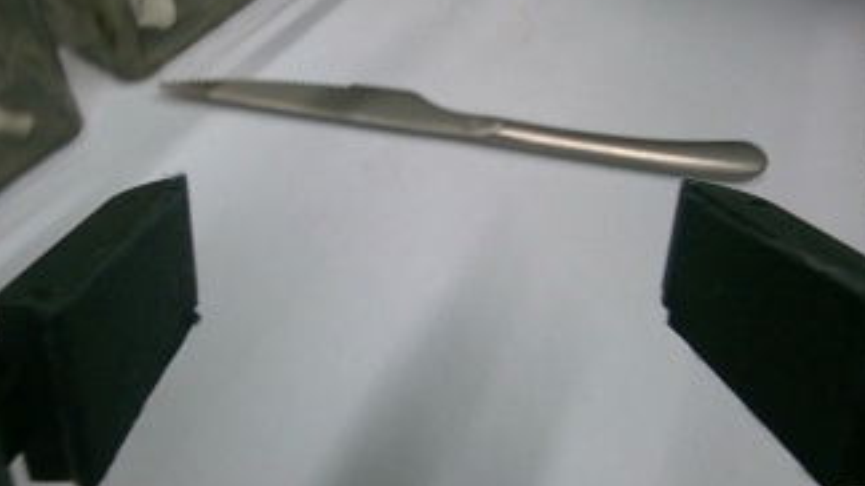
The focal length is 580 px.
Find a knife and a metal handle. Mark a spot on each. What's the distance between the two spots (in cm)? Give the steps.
Knife: at (393, 110), depth ~ 22.0 cm
Metal handle: at (706, 161), depth ~ 22.1 cm
Difference across the image ~ 12.2 cm
Depth difference = 22.1 - 22.0 = 0.1 cm
Distance = sqrt(difference across the image**2 + depth difference**2) = sqrt(12.2**2 + 0.1**2) = 12.2 cm
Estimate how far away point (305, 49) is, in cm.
24.3
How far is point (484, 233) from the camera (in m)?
0.192
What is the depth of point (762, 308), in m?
0.076
